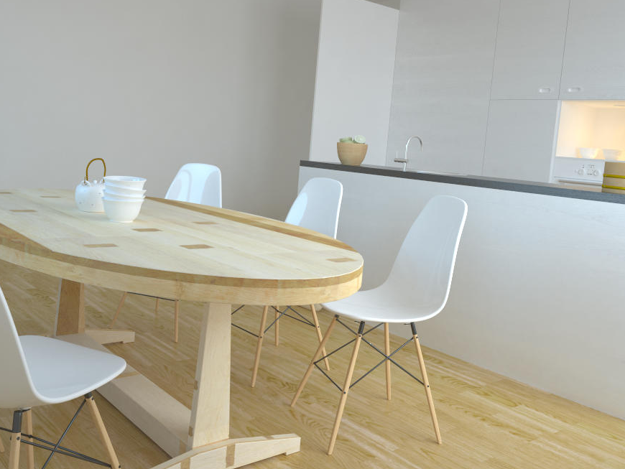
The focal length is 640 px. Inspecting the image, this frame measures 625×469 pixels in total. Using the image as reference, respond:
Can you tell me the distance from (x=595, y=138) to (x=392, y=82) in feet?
6.16

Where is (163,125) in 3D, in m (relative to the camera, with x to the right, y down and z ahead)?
(-1.44, -1.05, 6.05)

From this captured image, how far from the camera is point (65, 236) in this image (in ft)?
6.15

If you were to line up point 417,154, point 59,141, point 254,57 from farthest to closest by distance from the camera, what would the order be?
point 254,57, point 417,154, point 59,141

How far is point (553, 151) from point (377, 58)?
188cm

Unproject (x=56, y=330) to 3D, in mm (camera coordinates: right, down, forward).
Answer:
(-1174, 437, 2910)

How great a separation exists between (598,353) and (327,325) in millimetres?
1515

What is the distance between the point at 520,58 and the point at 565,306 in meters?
2.76

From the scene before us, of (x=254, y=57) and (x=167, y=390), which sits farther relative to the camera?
(x=254, y=57)

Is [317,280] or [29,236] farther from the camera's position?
[29,236]

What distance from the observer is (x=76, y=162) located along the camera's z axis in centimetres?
557

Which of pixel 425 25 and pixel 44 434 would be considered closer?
pixel 44 434

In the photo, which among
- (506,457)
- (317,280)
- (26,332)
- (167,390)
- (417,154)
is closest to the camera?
(317,280)

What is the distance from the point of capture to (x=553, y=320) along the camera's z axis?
2996 mm

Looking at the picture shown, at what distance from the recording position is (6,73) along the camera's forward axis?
200 inches

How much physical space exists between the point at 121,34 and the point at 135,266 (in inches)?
184

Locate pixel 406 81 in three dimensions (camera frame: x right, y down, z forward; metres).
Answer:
(0.88, -1.44, 5.94)

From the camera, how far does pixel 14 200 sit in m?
2.66

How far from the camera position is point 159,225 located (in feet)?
7.46

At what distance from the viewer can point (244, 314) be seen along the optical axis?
3903mm

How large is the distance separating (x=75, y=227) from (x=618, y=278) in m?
2.21

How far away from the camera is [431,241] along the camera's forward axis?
8.28 ft

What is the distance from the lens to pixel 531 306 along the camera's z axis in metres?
3.08
